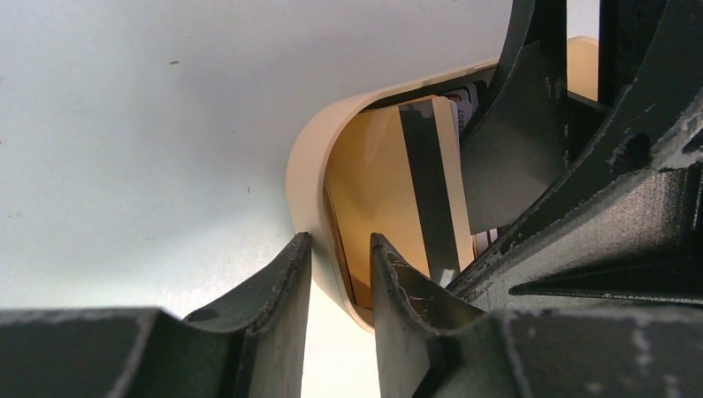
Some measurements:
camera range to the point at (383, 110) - 15.0 centimetres.
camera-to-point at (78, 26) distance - 12.3 centimetres.
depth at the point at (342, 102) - 16.4 centimetres.
